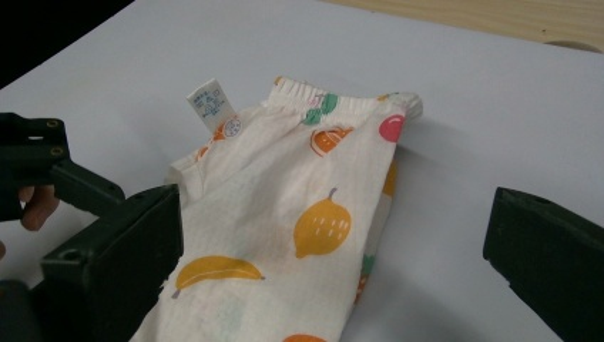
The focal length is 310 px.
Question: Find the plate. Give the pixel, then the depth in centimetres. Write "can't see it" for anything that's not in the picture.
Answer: can't see it

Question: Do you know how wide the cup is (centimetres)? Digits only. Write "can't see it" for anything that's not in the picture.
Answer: can't see it

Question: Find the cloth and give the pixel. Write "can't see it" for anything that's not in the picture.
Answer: 306,221

